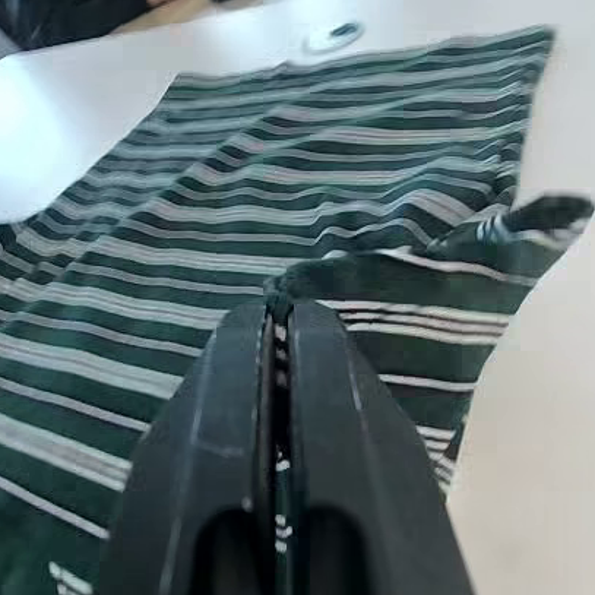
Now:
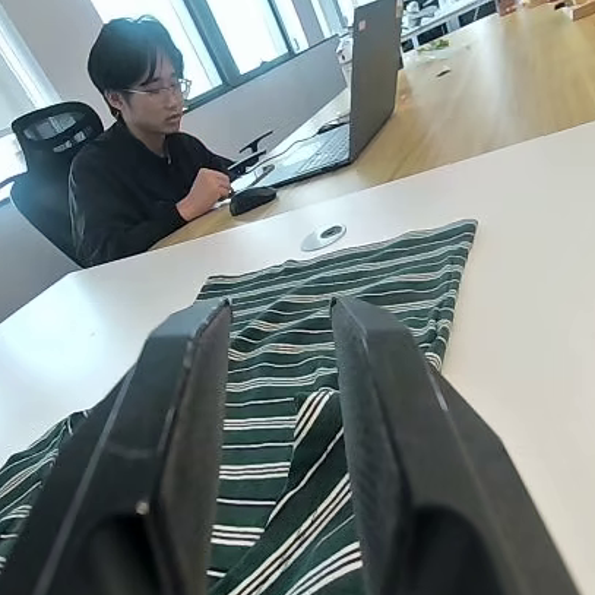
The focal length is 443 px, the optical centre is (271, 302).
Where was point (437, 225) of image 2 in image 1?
[497, 31]
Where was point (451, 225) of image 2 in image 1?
[517, 32]
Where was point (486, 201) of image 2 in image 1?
[564, 5]
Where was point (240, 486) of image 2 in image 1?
hidden
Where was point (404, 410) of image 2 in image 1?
on the gripper
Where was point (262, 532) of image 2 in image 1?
hidden
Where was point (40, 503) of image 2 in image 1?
on the gripper
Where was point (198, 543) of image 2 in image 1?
on the gripper
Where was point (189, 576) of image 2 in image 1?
on the gripper
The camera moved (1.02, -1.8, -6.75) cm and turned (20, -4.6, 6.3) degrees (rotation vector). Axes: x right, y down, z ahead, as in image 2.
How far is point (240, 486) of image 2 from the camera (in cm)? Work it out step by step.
Match in image 1: hidden, so can't triangulate
Estimated depth ≈ 24.7 cm
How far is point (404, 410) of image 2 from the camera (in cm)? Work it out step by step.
Match in image 1: it moves with the camera, so can't triangulate
Estimated depth ≈ 6.3 cm
